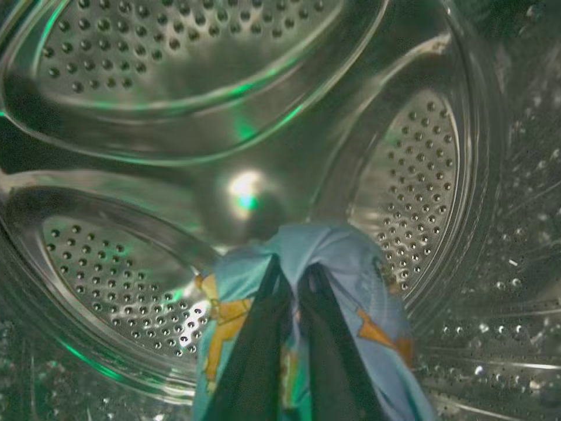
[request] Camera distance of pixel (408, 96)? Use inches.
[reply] 9.5 inches
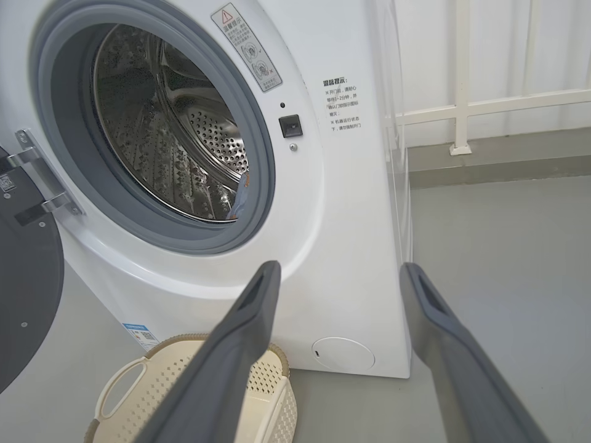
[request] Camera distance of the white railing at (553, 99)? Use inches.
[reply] 32.7 inches
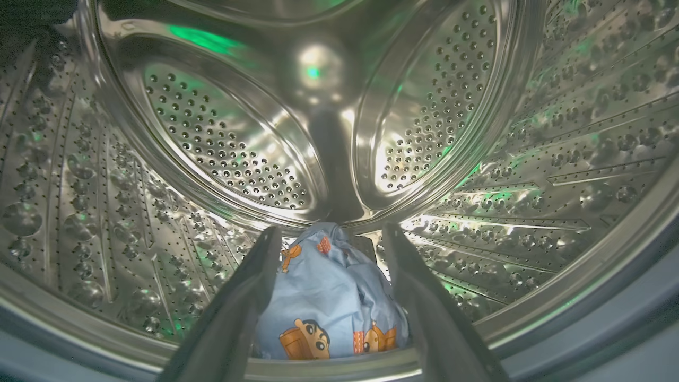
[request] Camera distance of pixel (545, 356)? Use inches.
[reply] 4.9 inches
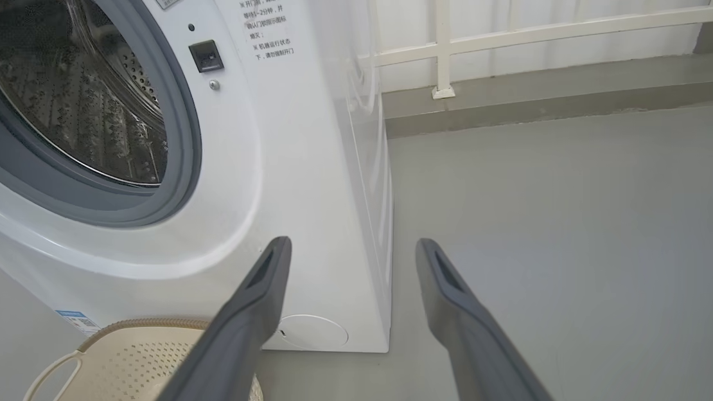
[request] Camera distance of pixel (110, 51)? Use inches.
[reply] 22.6 inches
